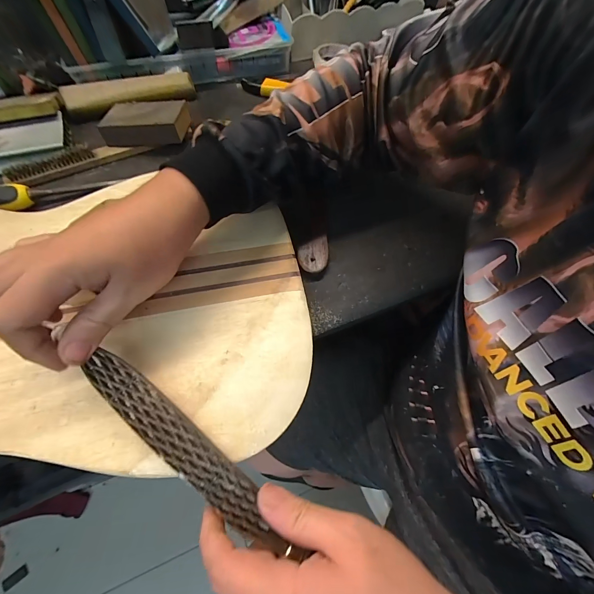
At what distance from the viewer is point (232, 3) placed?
0.45 meters

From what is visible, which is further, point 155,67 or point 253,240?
point 155,67

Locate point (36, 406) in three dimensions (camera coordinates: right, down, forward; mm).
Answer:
(-201, 85, 228)

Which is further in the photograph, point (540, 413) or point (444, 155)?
point (444, 155)

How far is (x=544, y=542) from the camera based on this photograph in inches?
9.41

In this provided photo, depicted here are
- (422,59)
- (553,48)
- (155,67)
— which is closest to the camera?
(553,48)

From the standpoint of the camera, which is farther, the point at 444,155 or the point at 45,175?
the point at 45,175

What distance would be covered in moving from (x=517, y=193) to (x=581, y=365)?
120mm

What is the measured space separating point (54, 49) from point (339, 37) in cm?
44.6

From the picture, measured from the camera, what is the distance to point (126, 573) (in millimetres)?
778

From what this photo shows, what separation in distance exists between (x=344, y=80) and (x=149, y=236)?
0.23 metres

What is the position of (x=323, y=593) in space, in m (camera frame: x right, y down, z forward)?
(0.015, 0.163, 0.162)

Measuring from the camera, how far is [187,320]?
10.49 inches

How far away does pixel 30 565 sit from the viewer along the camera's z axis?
2.536 feet

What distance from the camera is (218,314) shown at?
0.27 meters

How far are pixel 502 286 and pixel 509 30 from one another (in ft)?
0.56

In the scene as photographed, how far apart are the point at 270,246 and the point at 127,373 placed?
172 millimetres

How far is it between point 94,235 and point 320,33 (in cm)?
54.9

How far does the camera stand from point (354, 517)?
194mm

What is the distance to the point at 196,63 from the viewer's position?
45.9cm

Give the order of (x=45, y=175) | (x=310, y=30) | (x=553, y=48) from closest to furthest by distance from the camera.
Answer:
(x=553, y=48)
(x=45, y=175)
(x=310, y=30)

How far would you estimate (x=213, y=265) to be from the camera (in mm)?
294

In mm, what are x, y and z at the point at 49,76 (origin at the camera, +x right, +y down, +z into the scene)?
(-363, -324, 434)
